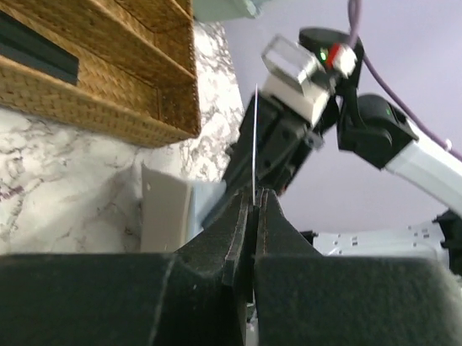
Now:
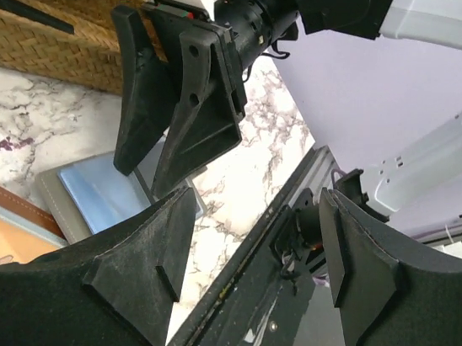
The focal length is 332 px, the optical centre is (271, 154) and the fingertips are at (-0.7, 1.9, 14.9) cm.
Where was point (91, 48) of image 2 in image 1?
[107, 107]
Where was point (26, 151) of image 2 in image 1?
[14, 202]
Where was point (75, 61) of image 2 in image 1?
[86, 114]
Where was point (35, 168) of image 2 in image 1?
[20, 221]
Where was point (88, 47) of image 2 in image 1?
[106, 106]
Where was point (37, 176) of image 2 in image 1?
[21, 229]
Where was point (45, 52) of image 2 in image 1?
[62, 105]
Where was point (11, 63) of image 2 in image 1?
[20, 108]
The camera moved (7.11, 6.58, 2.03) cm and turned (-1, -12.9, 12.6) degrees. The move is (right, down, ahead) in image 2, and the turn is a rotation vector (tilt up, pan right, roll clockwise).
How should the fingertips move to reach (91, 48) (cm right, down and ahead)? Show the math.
Same point in image 1: (107, 107)
Lens distortion: small
Without the rotation = (107, 107) rotated by (1, 12.9, -12.6) degrees = (185, 131)
Disparity in x = 185 − 91 = 94 px
Pixels from centre = 185 − 271 = -86 px
Depth = (focal length × move right − pixels from centre × move ahead) / disparity = (332 × 7.11 − (-86) × 2.03) / 94 = (2360.52 − (-174.58)) / 94 = 2535.1 / 94 = 27.0 cm
Right of the camera ≈ -14.9 cm
Down from the camera ≈ -8.8 cm
Offset = (right, down, depth) − fingertips = (-14.9, -8.8, 27.0) − (-0.7, 1.9, 14.9) = (-14.2, -10.7, 12.1) cm
Between the fingers? no
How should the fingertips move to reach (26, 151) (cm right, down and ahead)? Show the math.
Same point in image 1: (14, 202)
Lens distortion: small
Without the rotation = (14, 202) rotated by (1, 12.9, -12.6) degrees = (131, 231)
Disparity in x = 131 − 26 = 105 px
Pixels from centre = 131 − 271 = -140 px
Depth = (focal length × move right − pixels from centre × move ahead) / disparity = (332 × 7.11 − (-140) × 2.03) / 105 = (2360.52 − (-284.2)) / 105 = 2644.72 / 105 = 25.2 cm
Right of the camera ≈ -18.9 cm
Down from the camera ≈ -0.2 cm
Offset = (right, down, depth) − fingertips = (-18.9, -0.2, 25.2) − (-0.7, 1.9, 14.9) = (-18.2, -2.1, 10.3) cm
Between the fingers? no
